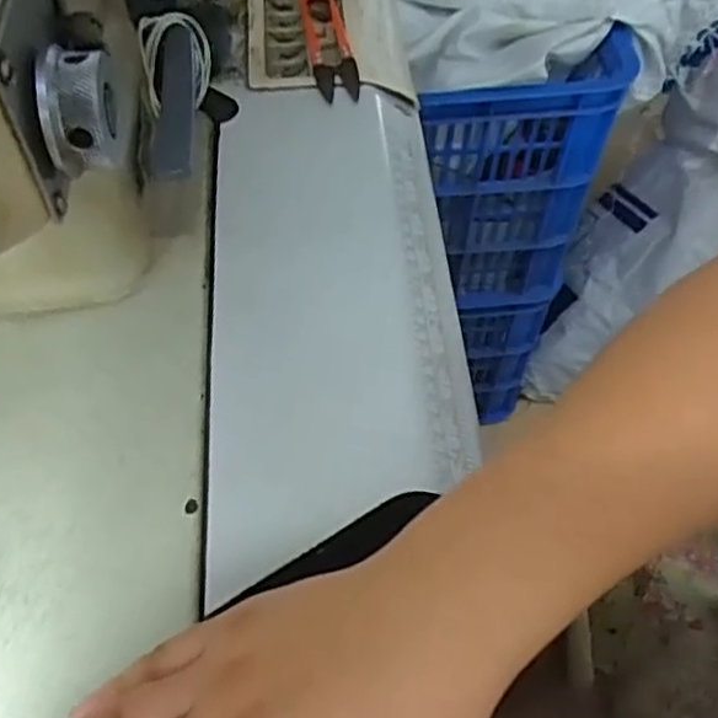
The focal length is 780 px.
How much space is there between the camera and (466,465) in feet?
1.13

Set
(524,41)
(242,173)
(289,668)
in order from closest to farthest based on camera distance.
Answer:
(289,668)
(242,173)
(524,41)

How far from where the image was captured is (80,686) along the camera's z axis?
279mm

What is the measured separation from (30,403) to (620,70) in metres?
0.59

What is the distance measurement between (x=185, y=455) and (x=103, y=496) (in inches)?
1.45

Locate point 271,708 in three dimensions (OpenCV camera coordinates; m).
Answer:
(-0.026, 0.105, 0.231)

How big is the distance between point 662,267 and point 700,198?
0.10 metres

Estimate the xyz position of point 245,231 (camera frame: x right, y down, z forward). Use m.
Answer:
(-0.058, -0.065, 0.396)

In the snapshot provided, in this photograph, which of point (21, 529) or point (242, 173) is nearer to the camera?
point (21, 529)

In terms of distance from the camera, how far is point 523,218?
0.81 metres

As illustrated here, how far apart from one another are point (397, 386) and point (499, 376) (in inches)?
28.53

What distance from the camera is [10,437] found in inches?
13.11

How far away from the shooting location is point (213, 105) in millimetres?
454

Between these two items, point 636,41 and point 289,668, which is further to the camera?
point 636,41

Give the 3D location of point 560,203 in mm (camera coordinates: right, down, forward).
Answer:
(204, -158, 800)

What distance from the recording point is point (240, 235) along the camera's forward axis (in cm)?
39.5

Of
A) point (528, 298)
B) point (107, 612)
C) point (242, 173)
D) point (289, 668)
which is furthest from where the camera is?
point (528, 298)

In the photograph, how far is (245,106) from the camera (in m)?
0.45

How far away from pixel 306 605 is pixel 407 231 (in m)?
0.22

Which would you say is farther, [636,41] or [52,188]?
[636,41]

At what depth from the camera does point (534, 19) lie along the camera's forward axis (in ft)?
2.35

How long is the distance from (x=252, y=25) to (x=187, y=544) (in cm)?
33.7

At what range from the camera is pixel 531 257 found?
86.3 centimetres
